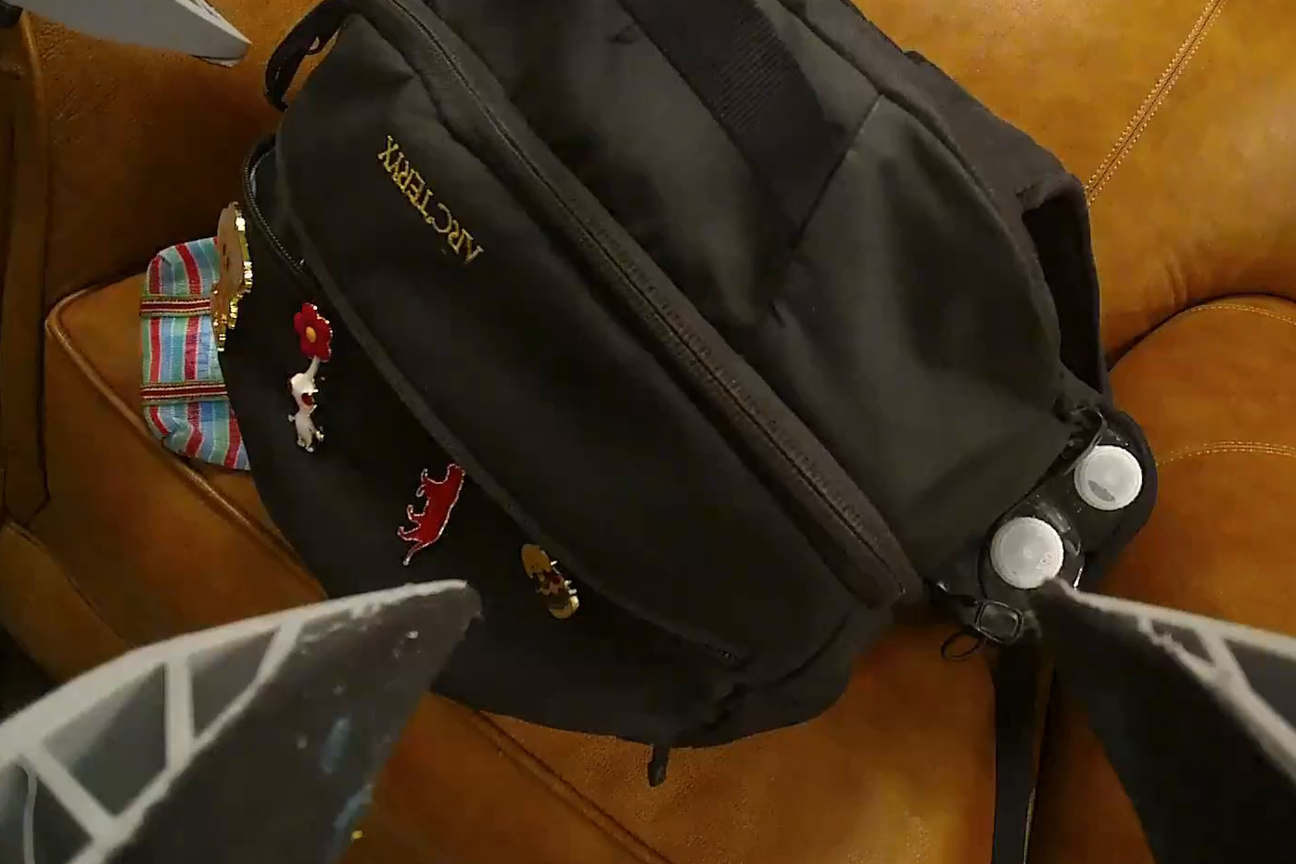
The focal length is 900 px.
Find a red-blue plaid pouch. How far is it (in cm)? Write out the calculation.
Position in the image: (189, 412)
Edge pixels: (170, 248), (198, 460)
Span in the image = √((198 - 170)² + (460 - 248)²) = 214 px
Actual span ≈ 9.4 cm
Depth = focal length · actual span / span in the image = 900 · 9.4 / 214 = 39.5 cm
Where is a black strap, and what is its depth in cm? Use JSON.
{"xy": [1022, 719], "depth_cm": 48.1}
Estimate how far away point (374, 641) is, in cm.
9.3
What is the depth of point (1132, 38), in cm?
77.1
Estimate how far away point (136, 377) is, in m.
0.393
